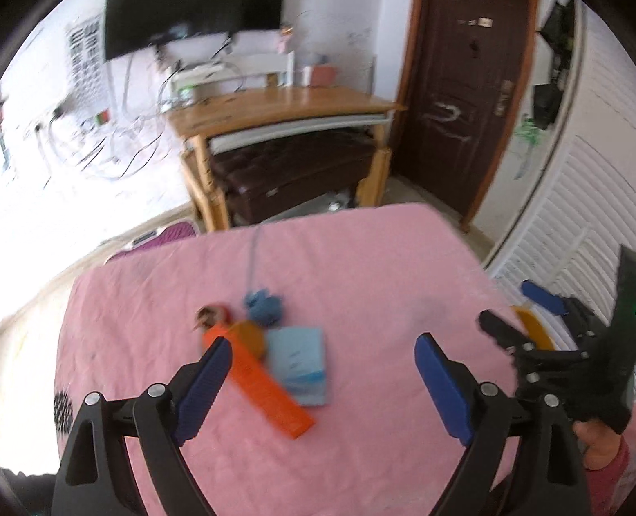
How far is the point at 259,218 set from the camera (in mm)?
1062

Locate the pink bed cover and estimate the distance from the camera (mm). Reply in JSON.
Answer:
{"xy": [361, 279], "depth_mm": 281}

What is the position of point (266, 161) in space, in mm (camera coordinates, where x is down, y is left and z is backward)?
(-427, 227, -1035)

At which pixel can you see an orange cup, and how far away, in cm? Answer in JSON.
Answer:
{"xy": [249, 336], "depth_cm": 19.6}

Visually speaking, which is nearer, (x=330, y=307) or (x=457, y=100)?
(x=330, y=307)

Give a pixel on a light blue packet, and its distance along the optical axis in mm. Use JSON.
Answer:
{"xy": [297, 363], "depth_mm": 200}

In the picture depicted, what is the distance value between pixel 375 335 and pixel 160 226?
4.985 feet

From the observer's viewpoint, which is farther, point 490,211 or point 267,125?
point 490,211

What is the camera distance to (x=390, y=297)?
26.7cm

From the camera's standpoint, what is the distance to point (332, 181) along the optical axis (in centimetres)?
125.5

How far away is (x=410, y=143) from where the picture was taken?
1.74 meters

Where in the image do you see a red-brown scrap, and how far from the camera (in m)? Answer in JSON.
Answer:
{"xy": [213, 314], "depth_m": 0.214}

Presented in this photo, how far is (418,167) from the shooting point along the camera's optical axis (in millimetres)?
1789

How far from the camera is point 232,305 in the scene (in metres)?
0.25

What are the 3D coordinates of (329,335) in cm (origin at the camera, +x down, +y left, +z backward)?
(7.4, -1.1, -23.2)

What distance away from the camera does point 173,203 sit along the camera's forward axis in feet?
4.54

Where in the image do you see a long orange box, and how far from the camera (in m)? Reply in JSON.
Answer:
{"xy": [259, 385], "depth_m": 0.154}

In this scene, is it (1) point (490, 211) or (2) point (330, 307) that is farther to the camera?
(1) point (490, 211)

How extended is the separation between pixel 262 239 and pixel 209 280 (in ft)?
0.28

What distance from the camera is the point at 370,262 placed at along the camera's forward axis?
0.984 ft

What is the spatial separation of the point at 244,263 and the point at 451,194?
1804 millimetres

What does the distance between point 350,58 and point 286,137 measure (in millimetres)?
914
